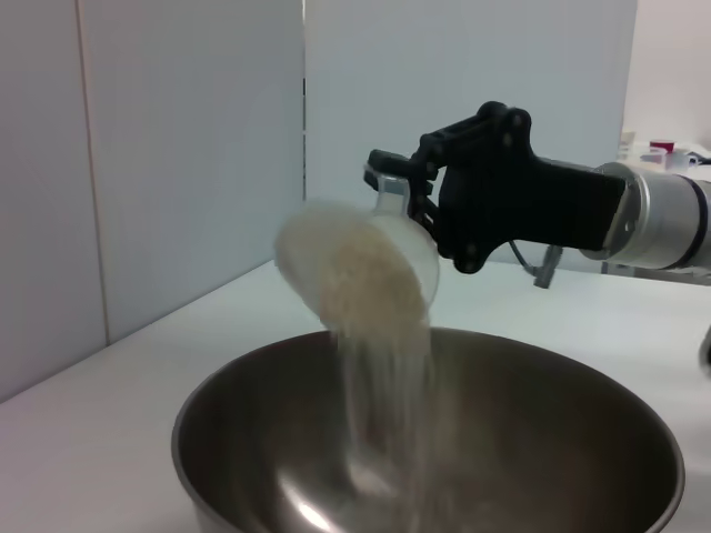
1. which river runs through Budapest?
The Danube runs through Budapest.
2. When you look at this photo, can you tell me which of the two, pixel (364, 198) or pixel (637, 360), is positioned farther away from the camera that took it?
Pixel (364, 198)
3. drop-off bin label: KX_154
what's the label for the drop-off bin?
The drop-off bin label is KX_154.
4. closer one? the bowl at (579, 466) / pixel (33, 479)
The bowl at (579, 466)
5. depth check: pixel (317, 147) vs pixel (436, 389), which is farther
Pixel (317, 147)
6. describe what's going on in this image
A robot arm is tipping a clear container so that pale, grain-like contents pour into a large metal bowl on a white surface.
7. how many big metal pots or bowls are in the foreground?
just one
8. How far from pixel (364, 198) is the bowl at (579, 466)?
23.2 inches
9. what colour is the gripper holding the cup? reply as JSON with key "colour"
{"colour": "black"}
